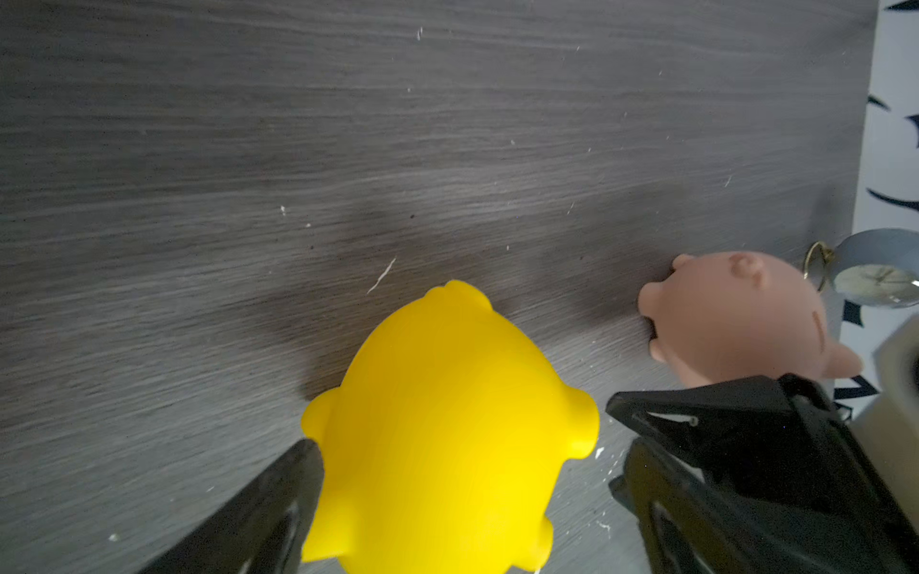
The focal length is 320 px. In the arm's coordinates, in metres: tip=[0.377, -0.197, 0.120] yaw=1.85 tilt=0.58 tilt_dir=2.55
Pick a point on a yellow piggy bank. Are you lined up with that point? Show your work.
Yellow piggy bank: pixel (448, 429)
Where the gripper would land: (462, 450)
Offset right in the picture ≈ -0.003 m
Offset up in the picture ≈ 0.005 m
Picture right, in the arm's axes = (cos(yaw), sin(yaw)) = (cos(1.85), sin(1.85)) = (-0.276, 0.961)
Picture up, in the arm's axes = (-sin(yaw), cos(yaw)) = (-0.961, -0.276)
Move = offset right × picture right + offset up × picture up = -0.003 × (-0.276, 0.961) + 0.005 × (-0.961, -0.276) = (-0.004, -0.004) m
Target = tip + move = (0.377, -0.197) + (-0.004, -0.004) = (0.373, -0.201) m
Length of the move = √((-0.004)² + (-0.004)²) = 0.006 m
Lined up (within 0.02 m)? 0.006 < 0.02, so yes
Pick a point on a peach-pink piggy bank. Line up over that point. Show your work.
Peach-pink piggy bank: pixel (735, 312)
Where the gripper would land: (462, 450)
Offset right in the picture ≈ 0.216 m
Offset up in the picture ≈ 0.013 m
Picture right, in the arm's axes = (cos(yaw), sin(yaw)) = (cos(1.85), sin(1.85)) = (-0.276, 0.961)
Picture up, in the arm's axes = (-sin(yaw), cos(yaw)) = (-0.961, -0.276)
Move = offset right × picture right + offset up × picture up = 0.216 × (-0.276, 0.961) + 0.013 × (-0.961, -0.276) = (-0.072, 0.204) m
Target = tip + move = (0.377, -0.197) + (-0.072, 0.204) = (0.305, 0.007) m
Length of the move = √((-0.072)² + 0.204²) = 0.216 m
Lined up already (within 0.02 m)? 0.216 ≥ 0.02, so no
